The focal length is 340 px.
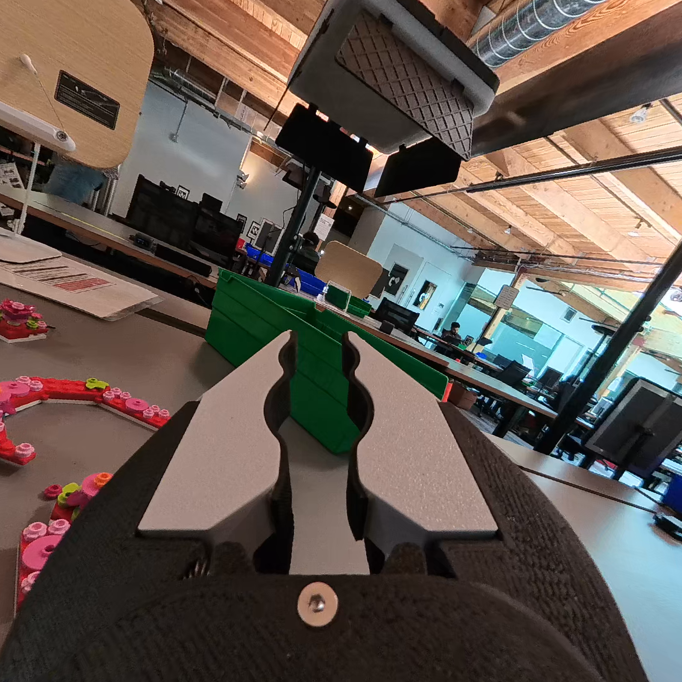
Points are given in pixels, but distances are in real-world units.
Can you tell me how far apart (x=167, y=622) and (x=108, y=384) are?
0.28m

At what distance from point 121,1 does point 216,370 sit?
53.7 cm

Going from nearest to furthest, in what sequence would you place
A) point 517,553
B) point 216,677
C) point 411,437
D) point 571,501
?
point 216,677 → point 517,553 → point 411,437 → point 571,501

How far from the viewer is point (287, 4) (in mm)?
3821

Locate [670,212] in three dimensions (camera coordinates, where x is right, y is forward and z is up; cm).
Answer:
(376.8, 437.2, 144.0)

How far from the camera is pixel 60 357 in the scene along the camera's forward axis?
0.905ft

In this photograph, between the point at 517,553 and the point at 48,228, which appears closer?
the point at 517,553

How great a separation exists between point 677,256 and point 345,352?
1395 mm

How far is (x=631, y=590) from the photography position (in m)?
0.41

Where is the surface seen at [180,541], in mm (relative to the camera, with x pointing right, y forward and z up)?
(-29, 58, -37)

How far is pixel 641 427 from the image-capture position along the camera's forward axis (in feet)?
4.17

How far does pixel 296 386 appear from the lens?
1.209 ft

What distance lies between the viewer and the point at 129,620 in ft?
0.14

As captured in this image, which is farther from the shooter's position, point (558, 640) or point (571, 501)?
point (571, 501)

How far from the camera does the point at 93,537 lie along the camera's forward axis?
5.7 cm

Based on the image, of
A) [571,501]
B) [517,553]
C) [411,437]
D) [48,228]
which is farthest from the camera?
[48,228]

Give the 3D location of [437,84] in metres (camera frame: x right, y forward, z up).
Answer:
(0.100, 0.400, 0.271)

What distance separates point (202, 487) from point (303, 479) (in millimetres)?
226

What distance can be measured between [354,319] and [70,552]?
75.86 inches

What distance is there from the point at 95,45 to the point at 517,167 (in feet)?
17.97

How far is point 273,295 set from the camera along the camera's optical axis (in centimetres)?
54.7

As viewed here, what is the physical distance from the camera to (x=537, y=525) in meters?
0.07
